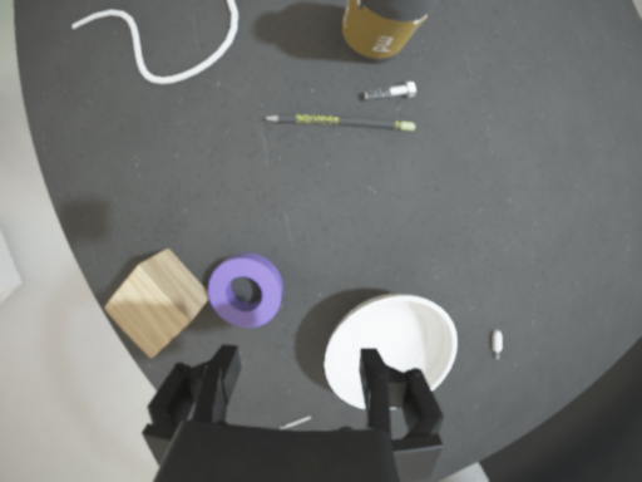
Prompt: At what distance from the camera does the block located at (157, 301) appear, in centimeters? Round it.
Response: ~21 cm

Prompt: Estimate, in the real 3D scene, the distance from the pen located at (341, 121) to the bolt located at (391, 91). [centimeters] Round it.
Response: ~5 cm

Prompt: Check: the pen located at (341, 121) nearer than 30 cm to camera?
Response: yes

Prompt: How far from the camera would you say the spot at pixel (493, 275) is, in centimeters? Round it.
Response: ~28 cm

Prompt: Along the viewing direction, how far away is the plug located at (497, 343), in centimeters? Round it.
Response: ~28 cm

